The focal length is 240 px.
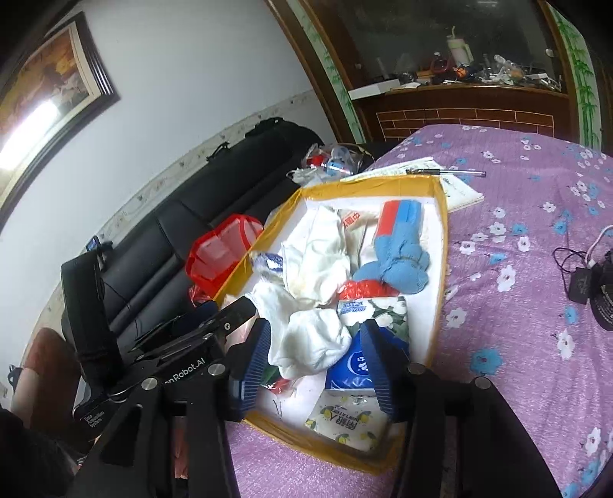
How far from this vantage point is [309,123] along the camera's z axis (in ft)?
4.896

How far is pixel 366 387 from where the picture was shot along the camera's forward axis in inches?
4.91

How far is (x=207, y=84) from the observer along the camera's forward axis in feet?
3.257

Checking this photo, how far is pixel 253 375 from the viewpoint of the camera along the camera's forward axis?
0.082m

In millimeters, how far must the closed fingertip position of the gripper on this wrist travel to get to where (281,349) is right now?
28

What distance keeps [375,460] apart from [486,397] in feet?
0.321

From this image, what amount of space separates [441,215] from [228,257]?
2.101 feet

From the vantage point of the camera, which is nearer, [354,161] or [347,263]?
[347,263]

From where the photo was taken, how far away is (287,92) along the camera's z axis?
133.4 cm

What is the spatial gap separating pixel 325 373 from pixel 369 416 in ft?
0.220

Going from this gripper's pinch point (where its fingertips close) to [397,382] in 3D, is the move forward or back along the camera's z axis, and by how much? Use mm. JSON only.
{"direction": "back", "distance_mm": 57}

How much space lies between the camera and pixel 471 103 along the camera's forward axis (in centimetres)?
68.0

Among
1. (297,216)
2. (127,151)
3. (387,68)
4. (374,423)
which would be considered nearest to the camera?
(374,423)

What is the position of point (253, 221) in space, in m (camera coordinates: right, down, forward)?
(-0.164, -0.119, 0.638)

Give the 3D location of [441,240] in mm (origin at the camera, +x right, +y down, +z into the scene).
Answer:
(145, -26, 238)

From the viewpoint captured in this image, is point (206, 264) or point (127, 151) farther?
point (127, 151)

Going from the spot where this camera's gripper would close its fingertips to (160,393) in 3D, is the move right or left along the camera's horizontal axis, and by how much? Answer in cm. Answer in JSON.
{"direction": "left", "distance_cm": 5.4}

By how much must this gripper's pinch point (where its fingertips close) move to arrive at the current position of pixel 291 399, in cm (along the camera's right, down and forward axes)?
(-2.0, 8.3, 5.4)

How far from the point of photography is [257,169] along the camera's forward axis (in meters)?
1.138

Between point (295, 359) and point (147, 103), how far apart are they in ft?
4.809

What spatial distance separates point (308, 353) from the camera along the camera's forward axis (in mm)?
139

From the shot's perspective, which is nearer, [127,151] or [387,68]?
[127,151]

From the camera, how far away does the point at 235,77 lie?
107.5 cm

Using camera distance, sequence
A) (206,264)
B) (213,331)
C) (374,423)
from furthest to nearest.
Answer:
(206,264)
(213,331)
(374,423)

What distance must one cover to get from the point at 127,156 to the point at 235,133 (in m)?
0.671

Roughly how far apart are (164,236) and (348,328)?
1.036 m

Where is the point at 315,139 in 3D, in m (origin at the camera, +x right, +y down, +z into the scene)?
(0.015, -0.769, 1.315)
